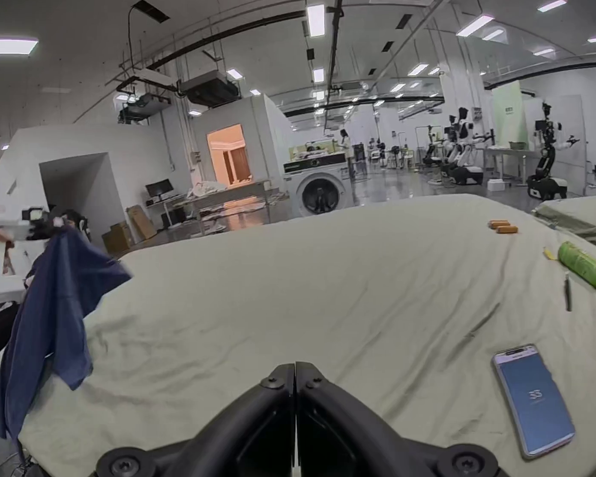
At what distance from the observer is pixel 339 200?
2272mm

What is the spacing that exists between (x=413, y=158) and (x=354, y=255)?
26.442 feet

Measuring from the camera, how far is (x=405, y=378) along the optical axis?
25.0 centimetres

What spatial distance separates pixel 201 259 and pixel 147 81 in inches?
217.39

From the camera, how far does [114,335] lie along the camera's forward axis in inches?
17.62

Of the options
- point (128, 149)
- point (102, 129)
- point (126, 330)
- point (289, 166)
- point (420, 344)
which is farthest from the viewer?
point (128, 149)

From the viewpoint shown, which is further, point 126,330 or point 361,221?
point 361,221

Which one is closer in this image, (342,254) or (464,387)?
(464,387)

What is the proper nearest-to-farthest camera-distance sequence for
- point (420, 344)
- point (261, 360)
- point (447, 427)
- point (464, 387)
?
point (447, 427), point (464, 387), point (420, 344), point (261, 360)

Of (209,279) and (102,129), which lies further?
(102,129)

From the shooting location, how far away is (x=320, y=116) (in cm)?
766.5

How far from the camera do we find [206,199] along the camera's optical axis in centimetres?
229.0

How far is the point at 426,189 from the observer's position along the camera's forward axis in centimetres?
418.3

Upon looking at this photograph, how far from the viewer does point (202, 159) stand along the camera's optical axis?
697.1 centimetres

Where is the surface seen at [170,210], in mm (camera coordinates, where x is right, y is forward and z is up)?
(-3375, 5896, 795)

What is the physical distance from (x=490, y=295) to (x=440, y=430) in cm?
27.0

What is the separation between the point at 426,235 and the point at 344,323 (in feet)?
1.408

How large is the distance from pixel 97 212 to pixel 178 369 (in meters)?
6.644

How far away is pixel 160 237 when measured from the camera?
5071 mm

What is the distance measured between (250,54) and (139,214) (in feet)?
20.682

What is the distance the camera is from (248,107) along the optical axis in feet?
21.198

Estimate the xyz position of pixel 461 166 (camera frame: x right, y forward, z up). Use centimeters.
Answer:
(321.3, 401.1, 148.7)

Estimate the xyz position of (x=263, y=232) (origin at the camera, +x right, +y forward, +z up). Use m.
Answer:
(-0.148, 1.045, 0.028)
